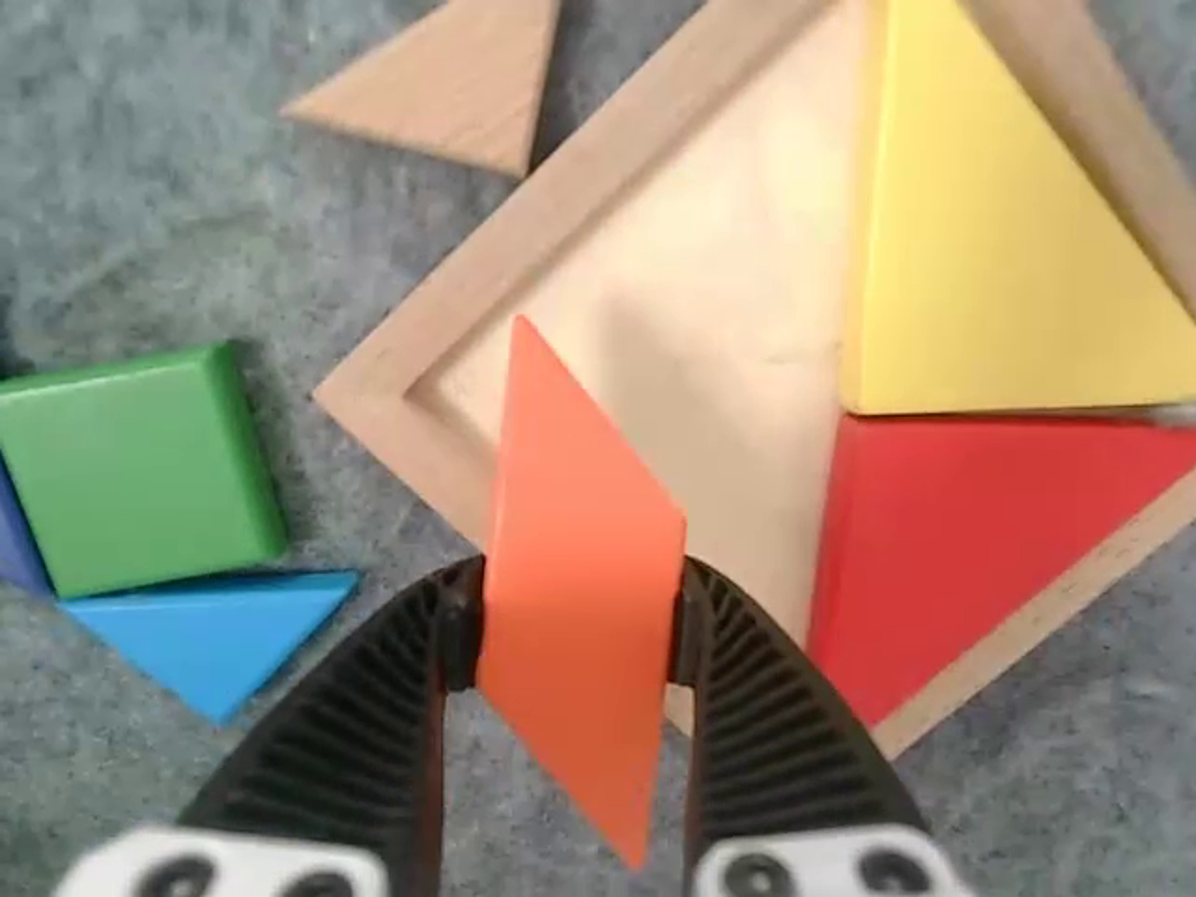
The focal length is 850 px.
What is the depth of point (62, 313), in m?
0.13
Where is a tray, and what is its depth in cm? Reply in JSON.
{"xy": [692, 337], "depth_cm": 14.3}
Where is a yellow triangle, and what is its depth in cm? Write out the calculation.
Pixel: (991, 243)
Opposite edges: (1018, 81), (1018, 410)
Size in pixels = 410 - 81 = 329 px
Actual size ≈ 5.3 cm
Distance = focal length · actual size / size in pixels = 850 · 5.3 / 329 = 13.7 cm
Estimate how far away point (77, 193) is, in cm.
12.9
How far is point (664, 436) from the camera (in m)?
0.15
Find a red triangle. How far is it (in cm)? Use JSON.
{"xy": [972, 542], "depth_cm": 15.3}
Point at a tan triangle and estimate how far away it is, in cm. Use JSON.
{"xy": [458, 85], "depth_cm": 12.2}
